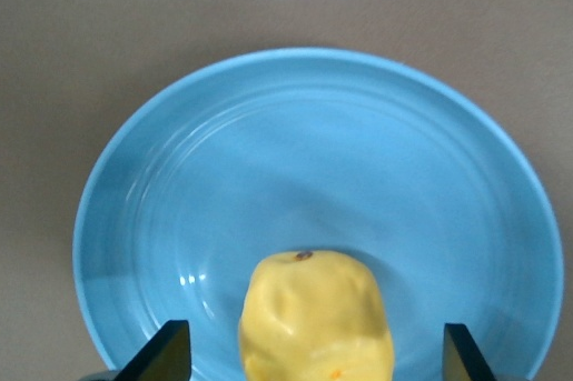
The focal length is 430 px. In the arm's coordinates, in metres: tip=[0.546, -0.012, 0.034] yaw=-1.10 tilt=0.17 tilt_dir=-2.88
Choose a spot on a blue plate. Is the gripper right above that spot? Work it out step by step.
Blue plate: pixel (285, 149)
Going straight down, the gripper lands at: (320, 332)
Error right in the picture ≈ -0.015 m
Error up in the picture ≈ 0.065 m
Picture right, in the arm's axes = (cos(yaw), sin(yaw)) = (cos(-1.10), sin(-1.10)) = (0.454, -0.891)
Picture up, in the arm's axes = (-sin(yaw), cos(yaw)) = (0.891, 0.454)
Move = error right × picture right + error up × picture up = -0.015 × (0.454, -0.891) + 0.065 × (0.891, 0.454) = (0.051, 0.043) m
Goal = tip + move = (0.546, -0.012) + (0.051, 0.043) = (0.597, 0.031) m
Length of the move = √(0.051² + 0.043²) = 0.067 m
Lined up (within 0.02 m)? 0.067 ≥ 0.02, so no
